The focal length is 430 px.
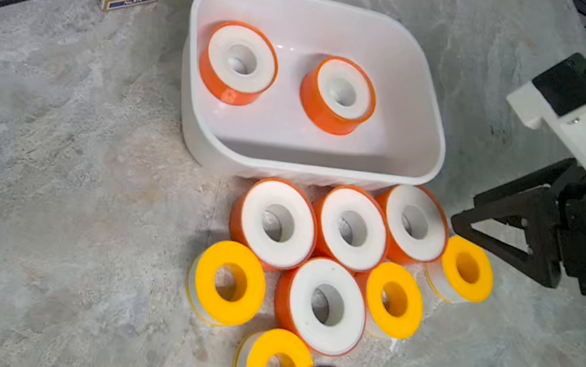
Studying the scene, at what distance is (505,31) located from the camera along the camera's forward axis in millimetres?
653

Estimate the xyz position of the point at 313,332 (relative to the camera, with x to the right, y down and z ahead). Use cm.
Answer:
(1.1, 10.8, 36.6)

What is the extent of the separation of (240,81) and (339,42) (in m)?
0.14

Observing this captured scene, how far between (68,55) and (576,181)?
1.316 ft

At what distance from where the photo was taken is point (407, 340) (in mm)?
435

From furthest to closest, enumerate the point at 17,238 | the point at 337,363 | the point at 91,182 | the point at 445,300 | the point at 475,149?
the point at 475,149
the point at 445,300
the point at 337,363
the point at 91,182
the point at 17,238

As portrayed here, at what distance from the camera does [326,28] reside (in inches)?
17.68

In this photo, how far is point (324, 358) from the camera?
0.39m

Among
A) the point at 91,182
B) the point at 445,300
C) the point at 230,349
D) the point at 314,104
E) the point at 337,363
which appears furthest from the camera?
the point at 445,300

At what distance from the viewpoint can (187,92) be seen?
33.8 cm

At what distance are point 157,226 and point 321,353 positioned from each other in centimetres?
16.1

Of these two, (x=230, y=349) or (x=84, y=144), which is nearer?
(x=84, y=144)

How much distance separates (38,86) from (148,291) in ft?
0.59

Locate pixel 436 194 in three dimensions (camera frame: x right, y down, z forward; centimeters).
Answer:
(14.1, 0.7, 50.0)

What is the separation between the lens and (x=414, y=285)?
0.42 m

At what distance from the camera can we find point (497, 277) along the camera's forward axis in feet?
1.66

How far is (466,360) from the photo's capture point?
18.12 inches

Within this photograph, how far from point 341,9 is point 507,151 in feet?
0.88

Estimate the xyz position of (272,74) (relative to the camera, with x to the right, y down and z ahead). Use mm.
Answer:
(-22, -97, 408)

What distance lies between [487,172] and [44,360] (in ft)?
1.57

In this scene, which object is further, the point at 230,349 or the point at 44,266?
the point at 230,349

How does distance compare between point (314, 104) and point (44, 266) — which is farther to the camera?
point (314, 104)

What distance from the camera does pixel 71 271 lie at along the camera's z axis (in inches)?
11.76
